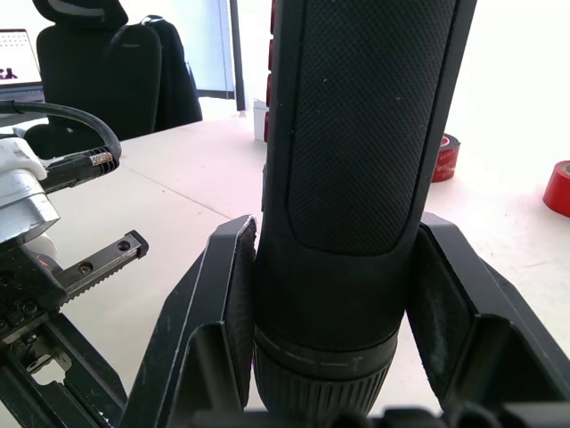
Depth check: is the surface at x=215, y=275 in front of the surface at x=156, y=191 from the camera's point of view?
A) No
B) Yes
B
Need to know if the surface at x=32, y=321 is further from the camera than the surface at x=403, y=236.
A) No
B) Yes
B
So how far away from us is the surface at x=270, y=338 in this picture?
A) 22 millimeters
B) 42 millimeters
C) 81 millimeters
C
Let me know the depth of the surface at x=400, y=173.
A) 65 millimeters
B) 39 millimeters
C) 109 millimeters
A
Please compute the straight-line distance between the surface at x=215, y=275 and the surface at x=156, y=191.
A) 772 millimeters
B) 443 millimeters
B
